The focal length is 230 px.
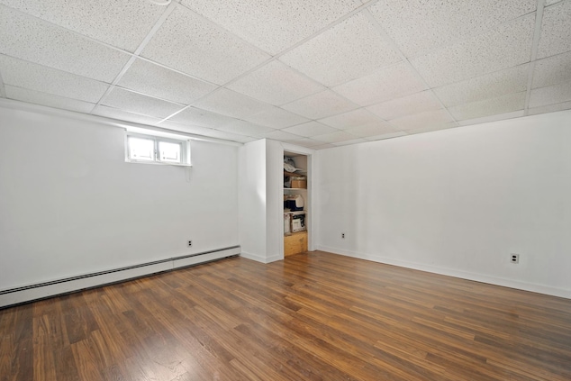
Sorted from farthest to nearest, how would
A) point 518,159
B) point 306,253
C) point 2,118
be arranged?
point 306,253 > point 518,159 > point 2,118

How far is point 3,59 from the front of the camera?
179 centimetres

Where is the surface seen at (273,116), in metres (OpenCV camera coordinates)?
(-0.16, -1.00, 3.09)

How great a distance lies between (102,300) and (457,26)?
4281 mm

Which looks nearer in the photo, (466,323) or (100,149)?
(466,323)

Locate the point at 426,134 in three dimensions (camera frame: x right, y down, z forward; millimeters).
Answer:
(2394, -947, 3877)

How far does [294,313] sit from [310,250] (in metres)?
2.83

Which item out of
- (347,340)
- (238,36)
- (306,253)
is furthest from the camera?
(306,253)

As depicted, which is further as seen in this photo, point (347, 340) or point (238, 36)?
point (347, 340)

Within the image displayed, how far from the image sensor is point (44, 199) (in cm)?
286

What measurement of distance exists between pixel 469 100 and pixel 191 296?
4014mm

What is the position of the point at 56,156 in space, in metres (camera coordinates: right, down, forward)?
(-2.92, -0.44, 2.94)

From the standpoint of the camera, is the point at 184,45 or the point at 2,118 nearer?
the point at 184,45

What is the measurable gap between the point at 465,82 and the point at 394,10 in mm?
1329

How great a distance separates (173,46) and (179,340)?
2.39 metres

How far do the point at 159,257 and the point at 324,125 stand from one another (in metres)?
3.40

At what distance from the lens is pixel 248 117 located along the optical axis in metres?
3.16

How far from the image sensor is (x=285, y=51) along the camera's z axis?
1680mm

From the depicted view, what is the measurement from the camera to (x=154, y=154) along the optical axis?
388 centimetres

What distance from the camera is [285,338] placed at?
205cm

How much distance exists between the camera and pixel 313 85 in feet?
7.16

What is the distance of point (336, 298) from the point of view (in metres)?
2.84

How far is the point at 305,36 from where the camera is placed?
1.51 meters
